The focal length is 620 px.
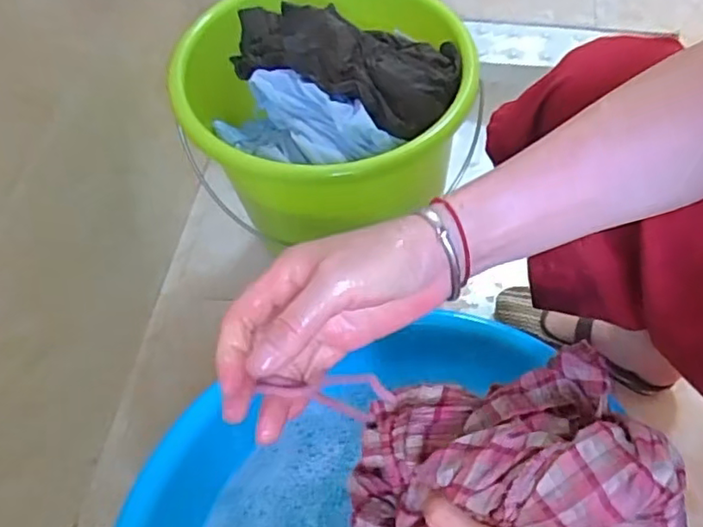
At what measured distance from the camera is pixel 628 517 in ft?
0.954

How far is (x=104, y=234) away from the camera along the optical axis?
2.574 ft

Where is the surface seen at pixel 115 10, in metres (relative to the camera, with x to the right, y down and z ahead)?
(-0.256, -0.280, 0.769)

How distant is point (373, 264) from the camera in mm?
317

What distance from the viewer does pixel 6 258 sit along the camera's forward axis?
2.062 feet

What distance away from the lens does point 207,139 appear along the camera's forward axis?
607mm

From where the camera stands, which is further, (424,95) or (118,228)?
(118,228)

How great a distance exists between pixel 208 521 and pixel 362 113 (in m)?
0.448

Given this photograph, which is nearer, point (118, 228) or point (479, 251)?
point (479, 251)

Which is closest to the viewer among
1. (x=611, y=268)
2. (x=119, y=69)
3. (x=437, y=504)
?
(x=437, y=504)

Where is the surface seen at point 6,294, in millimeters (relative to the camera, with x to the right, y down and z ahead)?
(-309, 32, 627)

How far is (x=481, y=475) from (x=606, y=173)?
0.181 meters

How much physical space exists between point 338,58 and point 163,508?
487 mm

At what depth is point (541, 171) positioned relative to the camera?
1.103 ft

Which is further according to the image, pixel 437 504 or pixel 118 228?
pixel 118 228

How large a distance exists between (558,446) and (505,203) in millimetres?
135

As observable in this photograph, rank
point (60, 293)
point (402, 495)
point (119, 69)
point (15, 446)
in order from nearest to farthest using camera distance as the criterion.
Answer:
point (402, 495)
point (15, 446)
point (60, 293)
point (119, 69)

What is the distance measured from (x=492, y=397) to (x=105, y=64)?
60.9cm

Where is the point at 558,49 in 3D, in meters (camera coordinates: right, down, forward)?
(0.379, -0.385, 1.104)

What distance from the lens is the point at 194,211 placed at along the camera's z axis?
94.6 cm

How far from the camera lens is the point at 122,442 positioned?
0.763 metres

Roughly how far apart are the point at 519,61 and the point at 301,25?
21.84 inches

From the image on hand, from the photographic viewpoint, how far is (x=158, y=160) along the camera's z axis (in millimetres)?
869
